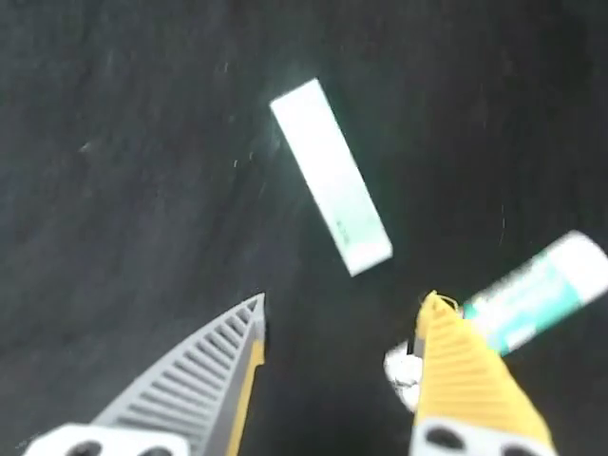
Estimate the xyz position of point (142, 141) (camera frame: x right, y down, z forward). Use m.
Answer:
(-0.062, -0.033, 0.166)

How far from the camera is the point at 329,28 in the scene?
0.559 ft

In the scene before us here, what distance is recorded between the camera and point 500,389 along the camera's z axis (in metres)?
0.09

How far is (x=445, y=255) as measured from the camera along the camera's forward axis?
186 millimetres

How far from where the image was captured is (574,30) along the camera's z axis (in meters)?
0.17

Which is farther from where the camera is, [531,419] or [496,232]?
[496,232]

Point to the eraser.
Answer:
(331,176)

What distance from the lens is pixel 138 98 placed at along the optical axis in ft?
0.54

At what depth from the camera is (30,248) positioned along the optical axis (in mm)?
169

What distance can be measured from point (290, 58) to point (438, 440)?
5.61 inches

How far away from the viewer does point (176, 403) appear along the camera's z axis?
0.09 metres

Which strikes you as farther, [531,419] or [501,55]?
[501,55]

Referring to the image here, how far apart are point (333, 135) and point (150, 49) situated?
76 mm

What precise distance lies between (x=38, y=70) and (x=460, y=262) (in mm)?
183

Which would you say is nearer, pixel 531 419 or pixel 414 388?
pixel 531 419

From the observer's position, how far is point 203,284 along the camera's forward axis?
0.18 m

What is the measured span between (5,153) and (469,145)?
0.18m

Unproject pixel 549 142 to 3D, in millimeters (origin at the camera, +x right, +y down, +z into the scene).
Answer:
(103, -36, 180)
